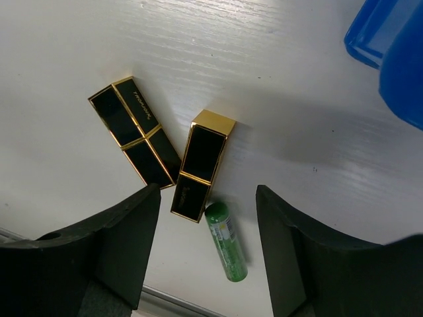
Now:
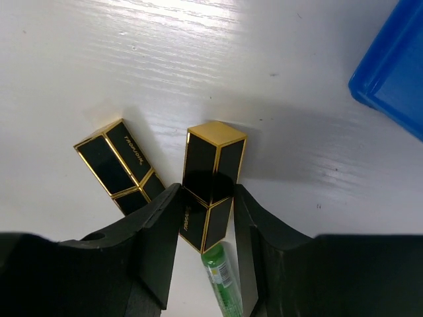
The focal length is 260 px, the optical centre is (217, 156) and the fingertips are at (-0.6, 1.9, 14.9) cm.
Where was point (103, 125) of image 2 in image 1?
[114, 81]
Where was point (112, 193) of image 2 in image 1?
[122, 145]
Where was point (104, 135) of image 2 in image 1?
[114, 87]
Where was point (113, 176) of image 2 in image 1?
[122, 128]
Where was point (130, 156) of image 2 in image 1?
[138, 110]
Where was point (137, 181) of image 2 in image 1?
[143, 133]
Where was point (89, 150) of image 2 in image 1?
[101, 102]
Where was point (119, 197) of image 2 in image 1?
[128, 149]
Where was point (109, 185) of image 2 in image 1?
[119, 137]
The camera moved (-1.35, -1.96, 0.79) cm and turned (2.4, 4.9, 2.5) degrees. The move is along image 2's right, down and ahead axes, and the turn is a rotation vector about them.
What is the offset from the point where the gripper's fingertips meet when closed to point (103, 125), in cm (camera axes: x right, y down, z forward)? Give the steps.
Same point in image 1: (114, 81)
Lens distortion: small
With the camera's turn undone = (114, 81) rotated by (-2.4, -4.9, -2.5) degrees = (86, 95)
Parallax in y = 95 - 125 = -30 px
Pixels from centre = 95 - 156 = -61 px
Depth = (focal length * move down - pixels from centre * move ahead) / parallax = (260 * (-1.96) - (-61) * 0.79) / (-30) = (-509.6 - (-48.19)) / (-30) = -461.41 / (-30) = 15.4 cm
Right of the camera = (x - centre x) * depth / focal length = (103 - 217) * 15.4 / 260 = -6.8 cm
Down from the camera = (y - centre y) * depth / focal length = (125 - 156) * 15.4 / 260 = -1.8 cm
From the fingertips = (right, down, depth) - fingertips = (-6.8, -1.8, 15.4) - (-0.6, 1.9, 14.9) = (-6.2, -3.7, 0.5) cm
Is that point where the fingertips would close? no
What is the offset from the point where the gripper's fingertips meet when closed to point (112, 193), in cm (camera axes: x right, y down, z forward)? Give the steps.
Same point in image 1: (122, 145)
Lens distortion: small
With the camera's turn undone = (122, 145) rotated by (-2.4, -4.9, -2.5) degrees = (96, 160)
Parallax in y = 160 - 193 = -33 px
Pixels from centre = 160 - 156 = 4 px
Depth = (focal length * move down - pixels from centre * move ahead) / parallax = (260 * (-1.96) - 4 * 0.79) / (-33) = (-509.6 - 3.16) / (-33) = -512.76 / (-33) = 15.5 cm
Right of the camera = (x - centre x) * depth / focal length = (112 - 217) * 15.5 / 260 = -6.3 cm
Down from the camera = (y - centre y) * depth / focal length = (193 - 156) * 15.5 / 260 = 2.2 cm
From the fingertips = (right, down, depth) - fingertips = (-6.3, 2.2, 15.5) - (-0.6, 1.9, 14.9) = (-5.7, 0.3, 0.6) cm
Is that point where the fingertips would close? no
